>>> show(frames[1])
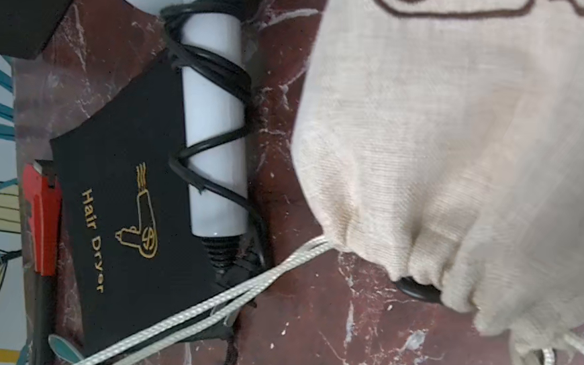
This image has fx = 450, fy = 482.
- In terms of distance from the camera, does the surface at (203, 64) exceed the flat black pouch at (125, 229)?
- No
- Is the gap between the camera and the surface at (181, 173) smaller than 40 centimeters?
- Yes
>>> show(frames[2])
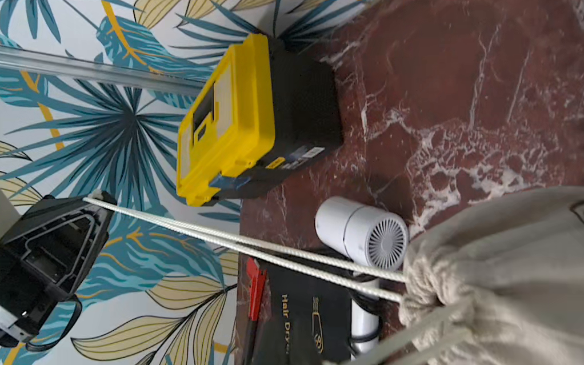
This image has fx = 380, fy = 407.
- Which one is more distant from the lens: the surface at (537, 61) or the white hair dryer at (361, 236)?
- The white hair dryer at (361, 236)
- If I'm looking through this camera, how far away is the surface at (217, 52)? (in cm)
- ~78.4 centimeters
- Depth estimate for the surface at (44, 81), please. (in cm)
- ~81.0 centimeters
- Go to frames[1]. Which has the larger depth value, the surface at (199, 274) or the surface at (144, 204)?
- The surface at (144, 204)
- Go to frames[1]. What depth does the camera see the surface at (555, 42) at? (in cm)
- ~11.0 centimeters
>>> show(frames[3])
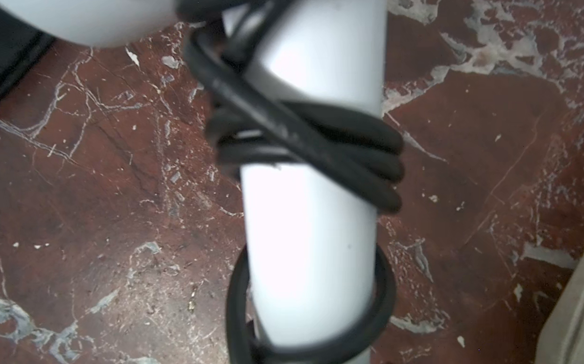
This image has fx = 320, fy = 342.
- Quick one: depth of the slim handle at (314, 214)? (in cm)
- ~5.6 centimeters
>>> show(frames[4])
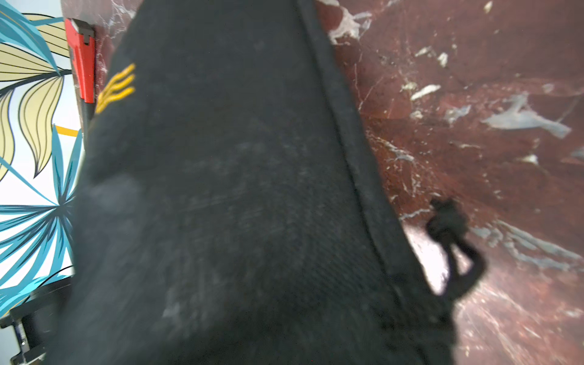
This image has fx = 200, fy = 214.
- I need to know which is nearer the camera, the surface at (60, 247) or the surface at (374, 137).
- The surface at (374, 137)
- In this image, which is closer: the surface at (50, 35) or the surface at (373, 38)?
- The surface at (373, 38)
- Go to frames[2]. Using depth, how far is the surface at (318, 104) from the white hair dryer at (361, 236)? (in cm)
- ~21.7 centimeters
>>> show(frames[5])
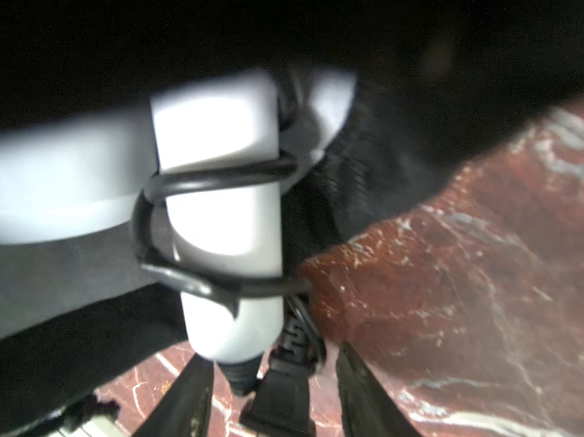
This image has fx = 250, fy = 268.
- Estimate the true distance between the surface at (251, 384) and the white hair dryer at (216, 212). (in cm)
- ~6.3 centimeters
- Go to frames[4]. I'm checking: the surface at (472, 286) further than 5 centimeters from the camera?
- Yes
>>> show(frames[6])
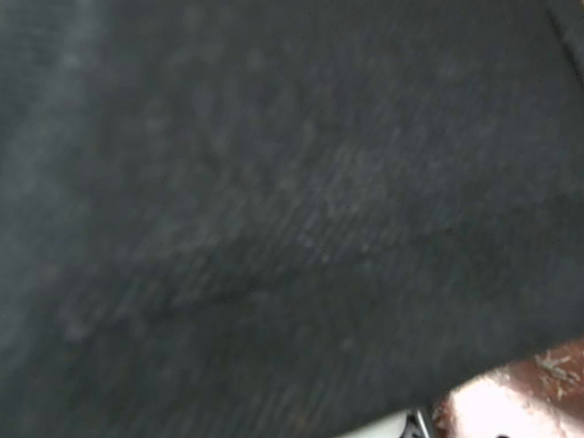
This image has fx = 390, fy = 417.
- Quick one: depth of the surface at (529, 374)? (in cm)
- ~10.7 centimeters
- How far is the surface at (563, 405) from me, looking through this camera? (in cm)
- ~10.2 centimeters
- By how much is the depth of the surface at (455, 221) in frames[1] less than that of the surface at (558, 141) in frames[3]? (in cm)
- 3.7 centimeters
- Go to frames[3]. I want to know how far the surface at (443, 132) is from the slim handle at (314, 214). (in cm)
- ~16.0 centimeters
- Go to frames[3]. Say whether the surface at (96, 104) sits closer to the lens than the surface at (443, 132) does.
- No
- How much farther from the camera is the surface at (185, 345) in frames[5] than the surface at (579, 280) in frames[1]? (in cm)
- 2.3 centimeters
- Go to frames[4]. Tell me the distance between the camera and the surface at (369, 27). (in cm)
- ~11.3 centimeters
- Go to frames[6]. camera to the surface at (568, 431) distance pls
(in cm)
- ~10.2 centimeters
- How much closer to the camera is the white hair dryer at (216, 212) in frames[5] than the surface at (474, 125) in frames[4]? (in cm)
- 4.1 centimeters
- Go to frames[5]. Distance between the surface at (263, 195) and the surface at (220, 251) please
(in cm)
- ~1.7 centimeters
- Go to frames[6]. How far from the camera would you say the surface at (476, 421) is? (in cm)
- ~11.8 centimeters
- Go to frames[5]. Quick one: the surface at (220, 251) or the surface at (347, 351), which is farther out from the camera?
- The surface at (347, 351)
